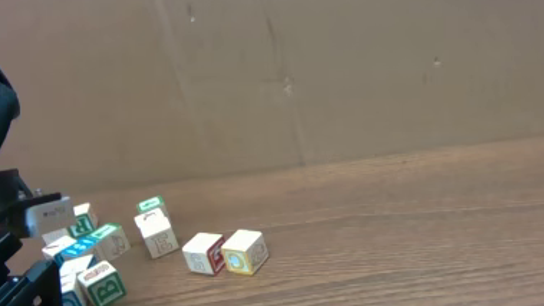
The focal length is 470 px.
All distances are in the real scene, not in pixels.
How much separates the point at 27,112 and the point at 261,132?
0.382 m

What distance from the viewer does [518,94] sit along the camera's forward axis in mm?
543

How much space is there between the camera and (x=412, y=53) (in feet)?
1.834

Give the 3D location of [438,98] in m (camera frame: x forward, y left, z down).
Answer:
(0.571, -0.210, -0.069)

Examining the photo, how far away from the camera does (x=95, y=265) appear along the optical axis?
488 millimetres

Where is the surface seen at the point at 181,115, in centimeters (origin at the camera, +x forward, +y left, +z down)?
(68.5, 12.6, -5.2)

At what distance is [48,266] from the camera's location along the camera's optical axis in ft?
1.067

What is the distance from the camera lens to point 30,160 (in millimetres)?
814

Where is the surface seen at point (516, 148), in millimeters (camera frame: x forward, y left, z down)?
(539, -298, -6)

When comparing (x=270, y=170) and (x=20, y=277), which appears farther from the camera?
(x=270, y=170)

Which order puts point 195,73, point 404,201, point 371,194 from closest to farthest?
1. point 404,201
2. point 371,194
3. point 195,73

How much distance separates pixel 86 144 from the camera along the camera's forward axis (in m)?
0.761

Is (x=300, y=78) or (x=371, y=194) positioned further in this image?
(x=300, y=78)

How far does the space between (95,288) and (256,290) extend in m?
0.155

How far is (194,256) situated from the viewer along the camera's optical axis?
0.457 metres

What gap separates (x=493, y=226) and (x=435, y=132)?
0.205 m

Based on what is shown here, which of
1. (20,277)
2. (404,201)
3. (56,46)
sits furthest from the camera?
(56,46)

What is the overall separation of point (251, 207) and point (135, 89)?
10.08 inches

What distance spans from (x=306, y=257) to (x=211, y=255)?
0.091m

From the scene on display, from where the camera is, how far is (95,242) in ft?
1.712

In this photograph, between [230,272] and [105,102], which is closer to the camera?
[230,272]

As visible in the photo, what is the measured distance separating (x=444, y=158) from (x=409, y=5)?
7.41 inches

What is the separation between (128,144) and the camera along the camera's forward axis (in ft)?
2.411
